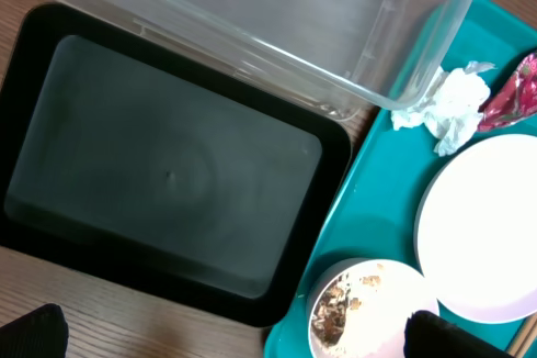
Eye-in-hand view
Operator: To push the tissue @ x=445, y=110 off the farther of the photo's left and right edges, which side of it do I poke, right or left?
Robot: Right
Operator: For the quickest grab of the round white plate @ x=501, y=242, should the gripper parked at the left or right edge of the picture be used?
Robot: Right
